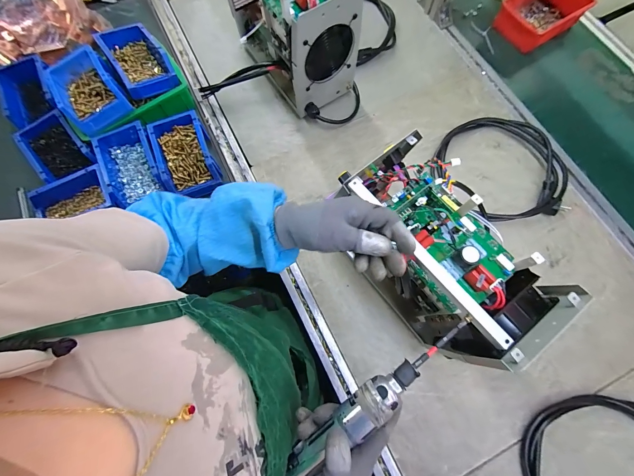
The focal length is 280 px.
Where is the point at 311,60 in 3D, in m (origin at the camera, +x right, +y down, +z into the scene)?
(-0.011, -0.354, 0.557)

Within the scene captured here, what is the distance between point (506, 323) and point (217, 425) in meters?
0.34

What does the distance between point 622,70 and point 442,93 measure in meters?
0.43

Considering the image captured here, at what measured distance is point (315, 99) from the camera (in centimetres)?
63.5

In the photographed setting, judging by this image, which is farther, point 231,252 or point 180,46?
point 180,46

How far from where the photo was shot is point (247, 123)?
67.8 centimetres

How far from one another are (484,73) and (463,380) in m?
0.72

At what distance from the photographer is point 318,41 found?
0.50m

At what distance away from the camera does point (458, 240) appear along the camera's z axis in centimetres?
38.5

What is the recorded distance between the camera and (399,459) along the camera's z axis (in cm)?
48.3

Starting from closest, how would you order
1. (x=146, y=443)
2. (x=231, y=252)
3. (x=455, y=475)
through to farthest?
1. (x=146, y=443)
2. (x=231, y=252)
3. (x=455, y=475)

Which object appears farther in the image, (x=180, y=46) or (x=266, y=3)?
(x=180, y=46)

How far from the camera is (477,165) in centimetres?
62.7

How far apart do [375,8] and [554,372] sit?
3.027 feet

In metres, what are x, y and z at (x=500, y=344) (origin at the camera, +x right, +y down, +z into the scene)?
(0.203, 0.118, 0.310)

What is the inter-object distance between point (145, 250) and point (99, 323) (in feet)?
0.36

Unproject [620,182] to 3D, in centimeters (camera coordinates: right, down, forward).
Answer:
(67.7, -12.3, 62.4)

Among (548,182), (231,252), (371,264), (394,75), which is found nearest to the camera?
(371,264)

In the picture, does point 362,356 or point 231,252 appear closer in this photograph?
point 231,252

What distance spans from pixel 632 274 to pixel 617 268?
2.8 centimetres

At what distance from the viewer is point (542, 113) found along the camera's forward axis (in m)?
0.70

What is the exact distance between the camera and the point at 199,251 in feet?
1.06

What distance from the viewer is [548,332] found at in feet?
1.04
